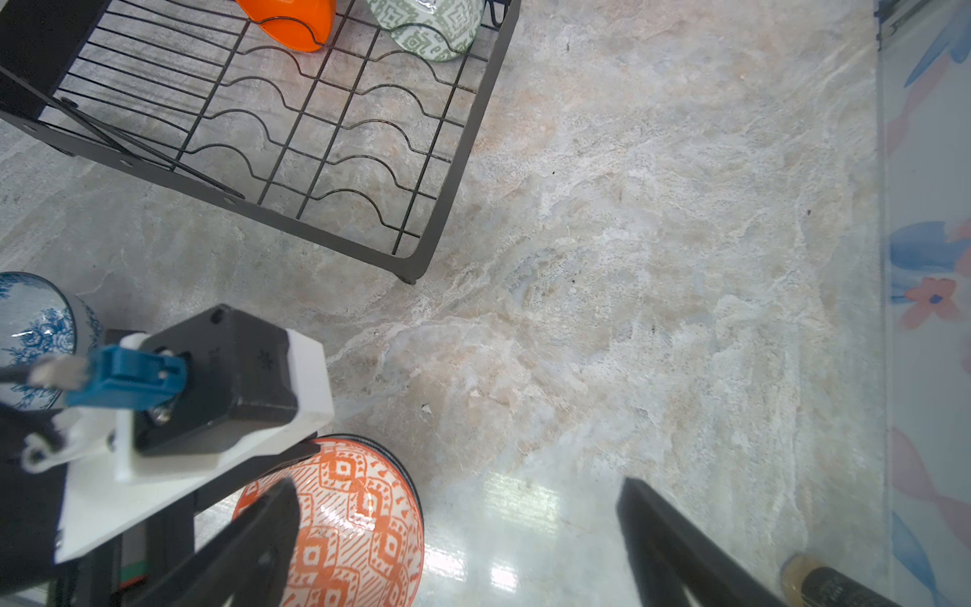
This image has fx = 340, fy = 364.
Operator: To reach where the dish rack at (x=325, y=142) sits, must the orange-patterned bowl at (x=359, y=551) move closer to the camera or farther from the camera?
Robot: Farther.
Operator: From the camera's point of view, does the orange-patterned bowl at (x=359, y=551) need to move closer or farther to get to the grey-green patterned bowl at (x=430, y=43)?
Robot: Farther.
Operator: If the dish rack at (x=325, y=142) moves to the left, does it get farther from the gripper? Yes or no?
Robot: Yes.
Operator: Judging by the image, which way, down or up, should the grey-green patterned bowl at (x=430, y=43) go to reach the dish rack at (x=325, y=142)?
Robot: Down.
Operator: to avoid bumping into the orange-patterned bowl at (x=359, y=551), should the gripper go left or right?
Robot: Right.
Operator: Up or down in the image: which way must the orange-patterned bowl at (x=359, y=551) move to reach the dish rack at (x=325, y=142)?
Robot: Up.
